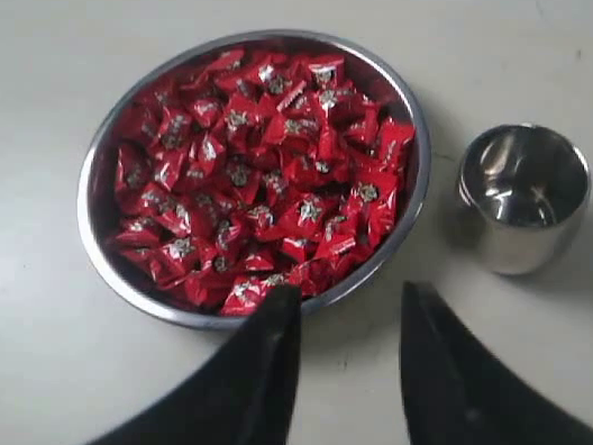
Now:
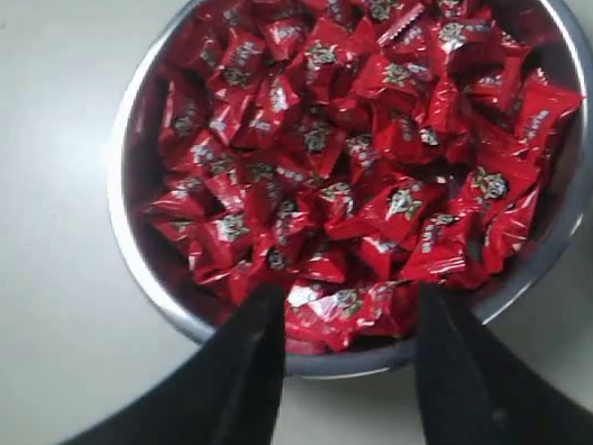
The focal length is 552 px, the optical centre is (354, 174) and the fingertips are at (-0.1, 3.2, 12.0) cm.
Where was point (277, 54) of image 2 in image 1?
[202, 123]
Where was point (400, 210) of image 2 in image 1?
[307, 216]
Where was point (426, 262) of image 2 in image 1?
[330, 246]
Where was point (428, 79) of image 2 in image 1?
[316, 129]
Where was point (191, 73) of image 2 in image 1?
[134, 143]
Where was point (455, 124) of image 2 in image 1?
[337, 153]
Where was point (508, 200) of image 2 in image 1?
[379, 200]
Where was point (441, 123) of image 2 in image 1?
[328, 153]
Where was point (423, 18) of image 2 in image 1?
[307, 90]
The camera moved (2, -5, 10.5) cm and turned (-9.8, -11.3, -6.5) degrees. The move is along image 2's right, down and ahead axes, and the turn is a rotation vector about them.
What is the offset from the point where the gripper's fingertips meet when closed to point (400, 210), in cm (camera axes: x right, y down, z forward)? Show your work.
In image 1: (307, 216)
Lens distortion: small
Without the rotation = (307, 216) rotated by (9.8, 11.3, 6.5) degrees = (417, 122)
Shift in y = 122 - 210 = -88 px
Pixels from centre = 122 - 174 = -52 px
Depth = (focal length * move down - pixels from centre * move ahead) / shift = (552 * (-5) - (-52) * 10.5) / (-88) = (-2760 - (-546)) / (-88) = -2214 / (-88) = 25.2 cm
Right of the camera = (x - centre x) * depth / focal length = (400 - 354) * 25.2 / 552 = 2.1 cm
Down from the camera = (y - centre y) * depth / focal length = (210 - 174) * 25.2 / 552 = 1.6 cm
Offset = (right, down, depth) - fingertips = (2.1, 1.6, 25.2) - (-0.1, 3.2, 12.0) = (2.2, -1.6, 13.2) cm
Between the fingers? no
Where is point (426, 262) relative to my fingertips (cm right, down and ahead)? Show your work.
In image 1: (330, 246)
Lens distortion: small
Without the rotation = (330, 246) rotated by (9.8, 11.3, 6.5) degrees = (437, 154)
Shift in y = 154 - 262 = -108 px
Pixels from centre = 154 - 174 = -20 px
Depth = (focal length * move down - pixels from centre * move ahead) / shift = (552 * (-5) - (-20) * 10.5) / (-108) = (-2760 - (-210)) / (-108) = -2550 / (-108) = 23.6 cm
Right of the camera = (x - centre x) * depth / focal length = (426 - 354) * 23.6 / 552 = 3.1 cm
Down from the camera = (y - centre y) * depth / focal length = (262 - 174) * 23.6 / 552 = 3.8 cm
Offset = (right, down, depth) - fingertips = (3.1, 3.8, 23.6) - (-0.1, 3.2, 12.0) = (3.2, 0.6, 11.6) cm
Between the fingers? no
